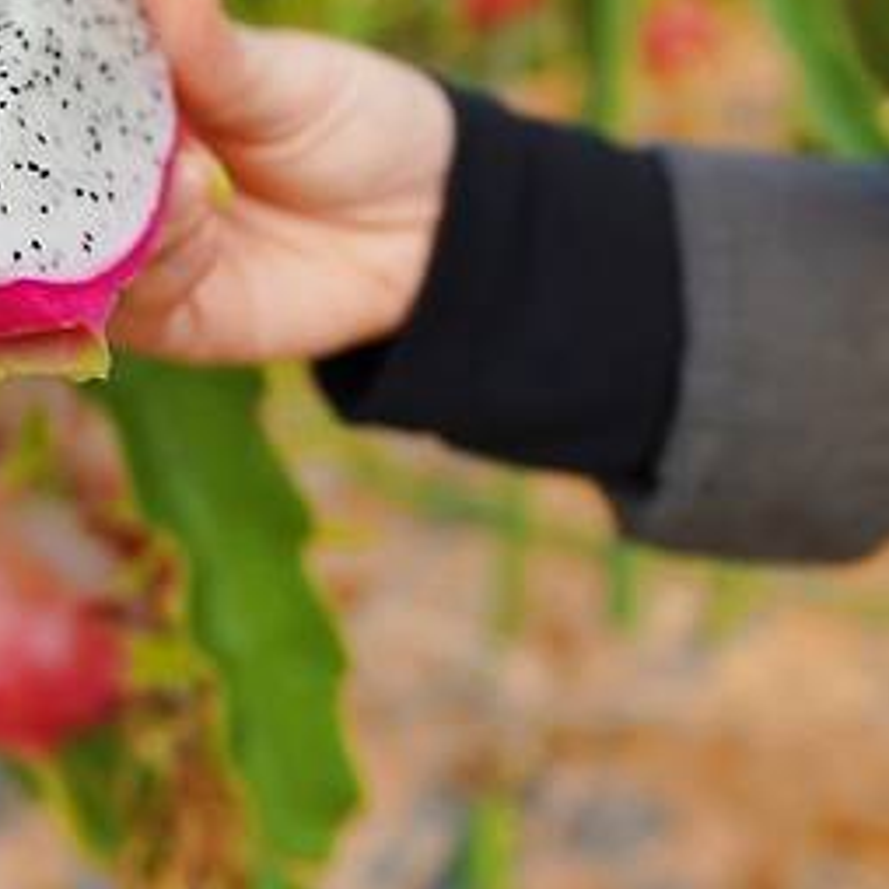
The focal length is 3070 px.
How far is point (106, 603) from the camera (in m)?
0.878
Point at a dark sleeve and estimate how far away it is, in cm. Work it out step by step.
Position in the image: (537, 306)
Endpoints: (495, 456), (582, 131)
Size in the image = sqrt((582 - 495)**2 + (456 - 131)**2) = 336 px
Physical size ~ 8.5 cm
Distance = focal length * physical size / size in the image = 3070 * 8.5 / 336 = 77.7 cm
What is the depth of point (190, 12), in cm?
63.5
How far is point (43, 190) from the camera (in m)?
0.567
